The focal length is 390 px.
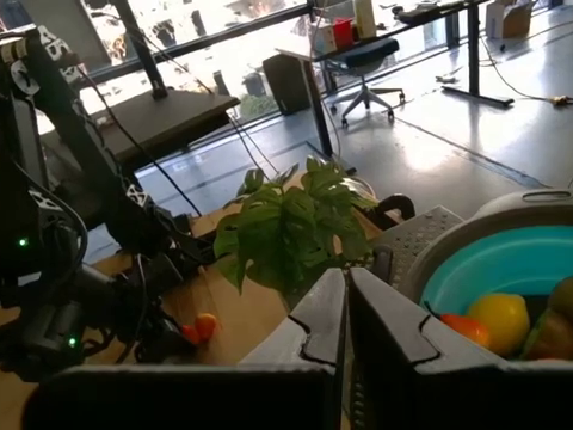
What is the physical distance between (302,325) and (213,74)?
3752mm

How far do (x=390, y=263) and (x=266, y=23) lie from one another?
3500 mm

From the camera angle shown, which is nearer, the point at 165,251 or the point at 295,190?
the point at 295,190

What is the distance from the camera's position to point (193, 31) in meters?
3.331

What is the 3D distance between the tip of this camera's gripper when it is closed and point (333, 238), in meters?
0.297

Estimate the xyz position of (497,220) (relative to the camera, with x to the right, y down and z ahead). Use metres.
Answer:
(0.166, 0.004, 0.291)

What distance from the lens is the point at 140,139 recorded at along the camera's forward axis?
1019mm

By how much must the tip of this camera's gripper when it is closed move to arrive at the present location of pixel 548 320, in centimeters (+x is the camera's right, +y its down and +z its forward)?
(16.0, 5.4, 14.1)

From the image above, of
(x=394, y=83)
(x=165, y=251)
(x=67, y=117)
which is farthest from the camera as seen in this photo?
(x=394, y=83)

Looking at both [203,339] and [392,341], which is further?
[203,339]

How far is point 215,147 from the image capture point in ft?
11.977

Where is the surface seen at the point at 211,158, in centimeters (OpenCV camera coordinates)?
(-64.8, -49.7, 344.8)

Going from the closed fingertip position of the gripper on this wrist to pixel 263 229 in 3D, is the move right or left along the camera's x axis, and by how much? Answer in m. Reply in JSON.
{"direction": "left", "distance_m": 0.042}

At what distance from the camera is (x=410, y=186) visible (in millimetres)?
2257

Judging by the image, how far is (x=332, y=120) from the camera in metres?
3.430

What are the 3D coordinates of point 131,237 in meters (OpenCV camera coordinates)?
(-0.255, 0.037, 0.658)

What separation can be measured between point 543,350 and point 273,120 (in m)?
3.722

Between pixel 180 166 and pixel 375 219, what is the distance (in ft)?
10.022

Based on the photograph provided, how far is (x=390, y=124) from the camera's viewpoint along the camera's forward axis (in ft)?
9.908

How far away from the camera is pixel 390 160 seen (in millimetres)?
2565

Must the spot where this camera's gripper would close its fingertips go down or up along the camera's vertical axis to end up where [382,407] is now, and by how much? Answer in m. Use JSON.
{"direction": "down", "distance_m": 0.019}

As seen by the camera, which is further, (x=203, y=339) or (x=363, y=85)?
(x=363, y=85)

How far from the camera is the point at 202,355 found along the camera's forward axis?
0.548 metres

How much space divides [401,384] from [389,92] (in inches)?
142.65

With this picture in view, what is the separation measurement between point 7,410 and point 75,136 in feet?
1.303

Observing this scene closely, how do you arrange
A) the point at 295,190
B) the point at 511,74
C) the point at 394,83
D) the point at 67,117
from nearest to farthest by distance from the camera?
the point at 295,190
the point at 67,117
the point at 511,74
the point at 394,83

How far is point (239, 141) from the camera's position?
3589 mm
